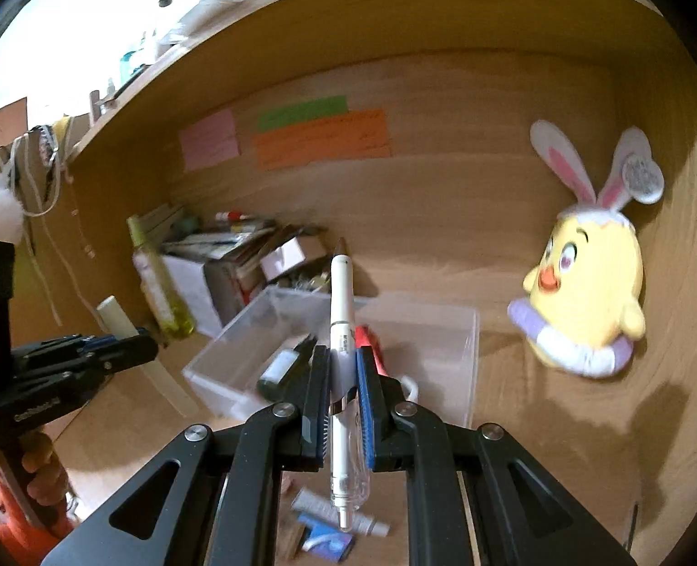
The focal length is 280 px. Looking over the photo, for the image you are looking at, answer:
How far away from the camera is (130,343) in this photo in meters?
0.132

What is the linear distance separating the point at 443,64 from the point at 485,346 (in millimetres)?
345

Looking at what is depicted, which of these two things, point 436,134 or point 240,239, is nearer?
point 436,134

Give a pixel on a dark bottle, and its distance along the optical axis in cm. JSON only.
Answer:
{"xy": [277, 371], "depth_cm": 26.8}

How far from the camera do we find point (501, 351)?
0.974ft

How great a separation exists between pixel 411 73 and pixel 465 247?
238 millimetres

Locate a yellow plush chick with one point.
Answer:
[586, 293]

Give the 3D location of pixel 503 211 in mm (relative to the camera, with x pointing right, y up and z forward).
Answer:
(197, 91, 311)

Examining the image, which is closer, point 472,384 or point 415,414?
point 415,414

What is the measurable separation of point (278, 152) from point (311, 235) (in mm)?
137

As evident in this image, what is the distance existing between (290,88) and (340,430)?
0.401m

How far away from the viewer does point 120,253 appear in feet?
1.313

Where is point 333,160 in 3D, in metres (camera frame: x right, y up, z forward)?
(-0.019, 0.167, 0.357)

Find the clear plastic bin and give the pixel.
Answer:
(470, 348)

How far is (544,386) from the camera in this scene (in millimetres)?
236

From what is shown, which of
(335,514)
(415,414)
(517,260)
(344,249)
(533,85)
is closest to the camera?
(415,414)

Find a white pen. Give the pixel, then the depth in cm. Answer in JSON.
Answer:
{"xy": [343, 348], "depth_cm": 11.5}

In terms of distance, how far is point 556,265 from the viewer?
0.736 ft

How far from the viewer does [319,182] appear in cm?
38.1

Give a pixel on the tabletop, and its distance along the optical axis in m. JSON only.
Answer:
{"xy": [550, 439], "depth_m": 0.183}

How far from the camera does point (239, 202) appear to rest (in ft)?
1.457

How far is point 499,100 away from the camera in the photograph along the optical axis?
0.794ft
